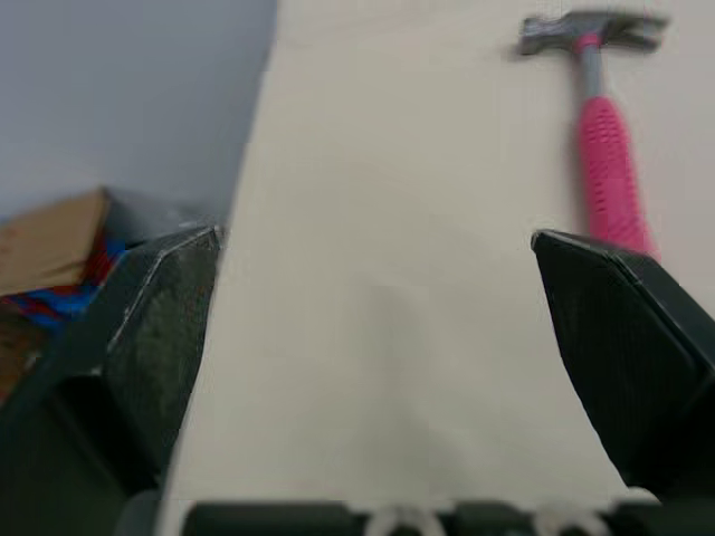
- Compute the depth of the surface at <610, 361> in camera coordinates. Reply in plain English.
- From the viewpoint of this photo, the surface at <610, 361> is 7.0 centimeters away.
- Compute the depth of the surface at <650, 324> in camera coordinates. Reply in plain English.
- From the viewpoint of this photo, the surface at <650, 324> is 6.1 centimeters away.
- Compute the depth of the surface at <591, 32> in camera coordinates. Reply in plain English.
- From the viewpoint of this photo, the surface at <591, 32> is 28.5 centimeters away.
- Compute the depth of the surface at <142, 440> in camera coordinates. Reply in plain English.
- From the viewpoint of this photo, the surface at <142, 440> is 6.0 centimeters away.
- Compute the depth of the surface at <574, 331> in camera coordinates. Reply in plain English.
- From the viewpoint of this photo, the surface at <574, 331> is 8.1 centimeters away.
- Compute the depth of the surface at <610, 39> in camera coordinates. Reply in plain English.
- From the viewpoint of this photo, the surface at <610, 39> is 28.1 centimeters away.
